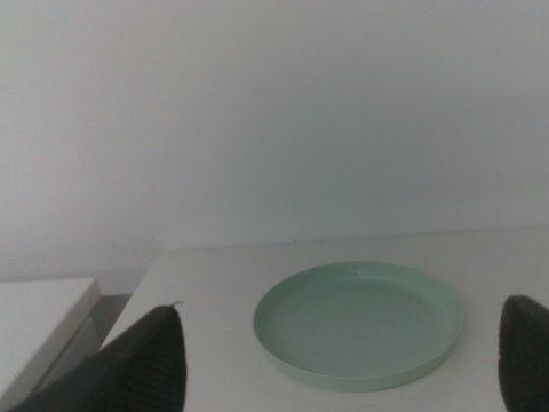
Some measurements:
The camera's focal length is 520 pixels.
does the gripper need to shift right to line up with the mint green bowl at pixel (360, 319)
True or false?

true

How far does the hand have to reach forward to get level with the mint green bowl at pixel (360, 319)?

Roughly 304 mm.

